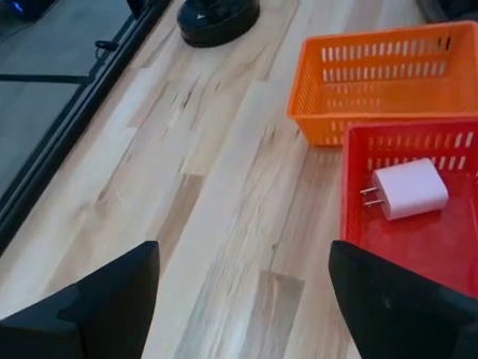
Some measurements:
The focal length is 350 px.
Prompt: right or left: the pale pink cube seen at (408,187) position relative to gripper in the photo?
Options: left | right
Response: right

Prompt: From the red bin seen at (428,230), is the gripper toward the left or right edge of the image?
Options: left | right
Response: left

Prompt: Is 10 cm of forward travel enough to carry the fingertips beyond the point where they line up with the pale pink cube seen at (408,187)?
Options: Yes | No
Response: No

